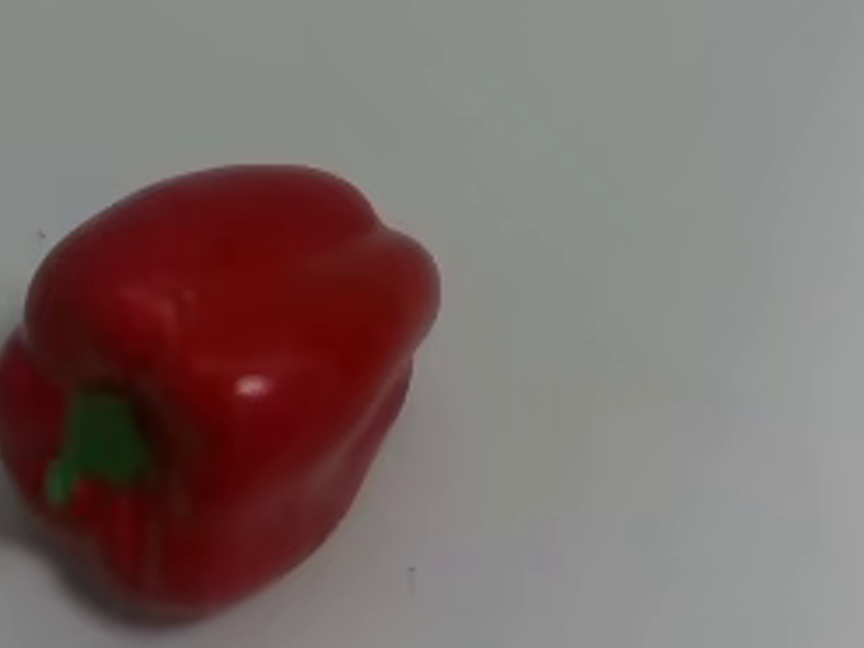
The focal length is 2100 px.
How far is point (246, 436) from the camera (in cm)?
36.9
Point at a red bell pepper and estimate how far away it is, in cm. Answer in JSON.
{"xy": [204, 373], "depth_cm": 36.7}
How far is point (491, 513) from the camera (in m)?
0.429
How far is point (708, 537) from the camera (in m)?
0.429
